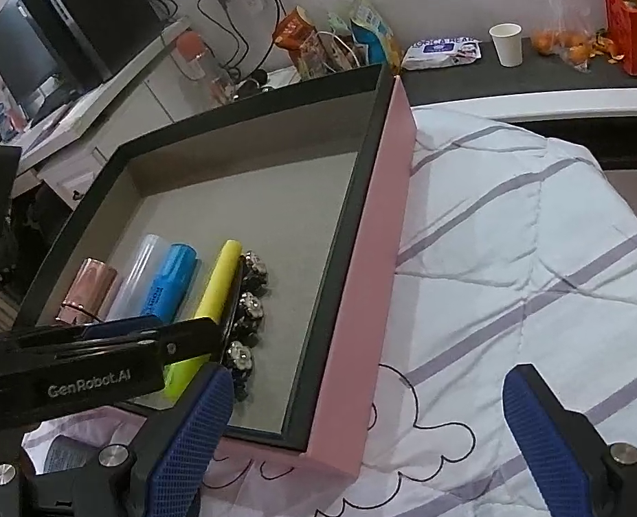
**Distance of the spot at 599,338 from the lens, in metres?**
Around 0.149 m.

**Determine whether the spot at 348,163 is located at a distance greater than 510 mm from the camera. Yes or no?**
No

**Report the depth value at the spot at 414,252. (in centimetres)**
Estimated at 22.3 cm.

